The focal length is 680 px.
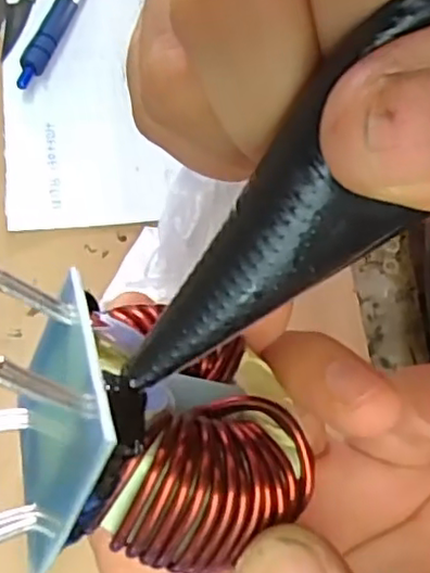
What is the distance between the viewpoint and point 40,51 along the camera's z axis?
30.2 centimetres

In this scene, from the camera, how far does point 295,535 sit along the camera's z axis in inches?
3.77

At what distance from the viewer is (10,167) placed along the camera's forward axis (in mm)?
307

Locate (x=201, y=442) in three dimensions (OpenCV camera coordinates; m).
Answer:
(-0.002, 0.022, 0.099)

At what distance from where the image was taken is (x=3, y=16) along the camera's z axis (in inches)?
12.60

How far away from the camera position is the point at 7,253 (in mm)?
301

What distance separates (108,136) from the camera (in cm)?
31.7

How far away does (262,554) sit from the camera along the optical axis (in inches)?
3.74

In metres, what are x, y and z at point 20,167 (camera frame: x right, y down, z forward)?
(-0.091, -0.055, 0.307)

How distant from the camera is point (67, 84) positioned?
0.320m

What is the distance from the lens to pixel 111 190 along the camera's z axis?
31.2 cm

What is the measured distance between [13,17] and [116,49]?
5.4cm

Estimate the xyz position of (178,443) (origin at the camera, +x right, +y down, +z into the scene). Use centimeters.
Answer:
(-0.5, 2.1, 9.6)
